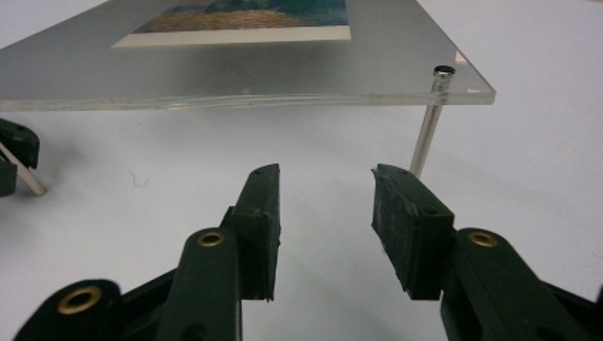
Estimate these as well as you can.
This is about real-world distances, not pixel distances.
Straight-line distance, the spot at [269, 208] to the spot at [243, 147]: thirteen centimetres.
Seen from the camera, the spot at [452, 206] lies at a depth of sixteen centimetres.
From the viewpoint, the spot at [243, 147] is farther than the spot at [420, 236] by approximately twelve centimetres.
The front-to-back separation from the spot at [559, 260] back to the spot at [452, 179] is three centimetres.
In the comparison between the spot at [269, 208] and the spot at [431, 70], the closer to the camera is the spot at [269, 208].
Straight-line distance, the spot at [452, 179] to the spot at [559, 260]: six centimetres.
